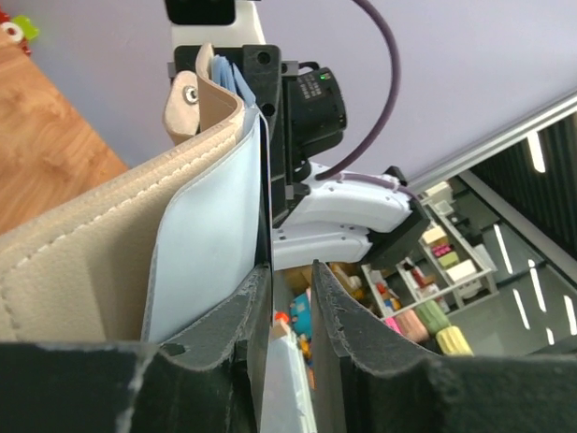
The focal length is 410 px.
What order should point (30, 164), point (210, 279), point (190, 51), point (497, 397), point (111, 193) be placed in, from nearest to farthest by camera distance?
point (497, 397)
point (111, 193)
point (210, 279)
point (190, 51)
point (30, 164)

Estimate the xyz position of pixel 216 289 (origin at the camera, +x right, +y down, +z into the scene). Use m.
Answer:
(-0.022, 0.022, 0.124)

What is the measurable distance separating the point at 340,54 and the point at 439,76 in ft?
0.618

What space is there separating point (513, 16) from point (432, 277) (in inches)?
163.28

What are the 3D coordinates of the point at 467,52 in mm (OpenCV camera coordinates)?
(312, -286, 701)

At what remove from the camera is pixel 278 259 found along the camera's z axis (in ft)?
1.616

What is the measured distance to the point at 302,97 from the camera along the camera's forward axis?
322 mm

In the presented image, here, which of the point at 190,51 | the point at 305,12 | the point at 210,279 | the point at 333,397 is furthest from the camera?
the point at 305,12

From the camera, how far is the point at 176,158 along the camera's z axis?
112 mm

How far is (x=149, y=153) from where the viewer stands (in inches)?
28.76

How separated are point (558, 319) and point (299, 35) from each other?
187.03 inches

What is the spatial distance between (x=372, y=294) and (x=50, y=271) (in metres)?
4.588

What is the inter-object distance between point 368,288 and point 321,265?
15.119 feet

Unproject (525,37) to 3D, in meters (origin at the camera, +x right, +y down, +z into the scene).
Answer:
(0.413, -0.312, 0.697)

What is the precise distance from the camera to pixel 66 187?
511 millimetres

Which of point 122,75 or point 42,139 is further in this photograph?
point 122,75

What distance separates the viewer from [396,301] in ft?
14.629

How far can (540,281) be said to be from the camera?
442.0 centimetres

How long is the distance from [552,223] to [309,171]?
483.5 cm

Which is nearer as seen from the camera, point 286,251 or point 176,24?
point 176,24

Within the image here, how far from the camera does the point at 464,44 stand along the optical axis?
0.692 meters

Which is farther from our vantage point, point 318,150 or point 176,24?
point 318,150

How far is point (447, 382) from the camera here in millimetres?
32
